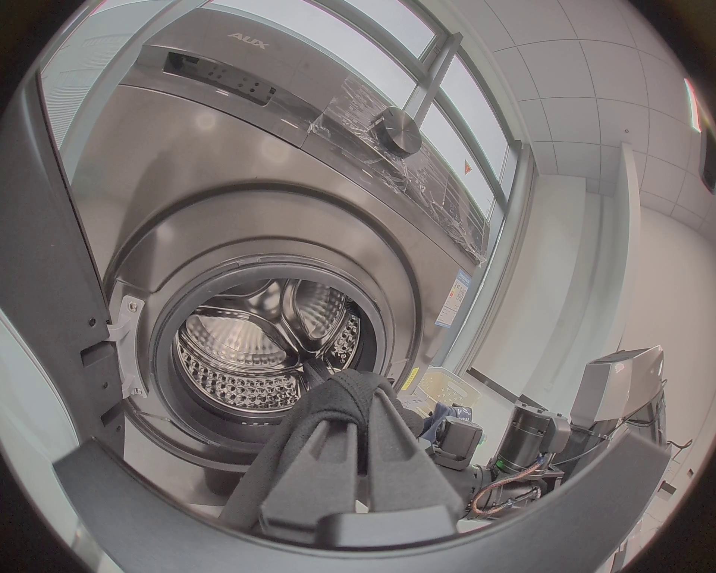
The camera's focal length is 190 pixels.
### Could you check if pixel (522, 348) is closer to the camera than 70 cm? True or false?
False

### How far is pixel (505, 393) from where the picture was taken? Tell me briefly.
Somewhere near 163.8 cm.

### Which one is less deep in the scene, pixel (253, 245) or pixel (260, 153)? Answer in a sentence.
That's pixel (260, 153).

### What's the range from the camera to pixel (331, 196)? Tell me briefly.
Depth: 18.1 cm.

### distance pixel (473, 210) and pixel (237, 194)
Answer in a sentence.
My estimate is 35.0 cm.

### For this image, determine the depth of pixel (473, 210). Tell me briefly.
Roughly 29.9 cm.

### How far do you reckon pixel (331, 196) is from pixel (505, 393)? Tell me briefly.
255.1 cm or so.

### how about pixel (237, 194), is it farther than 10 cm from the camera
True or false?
True

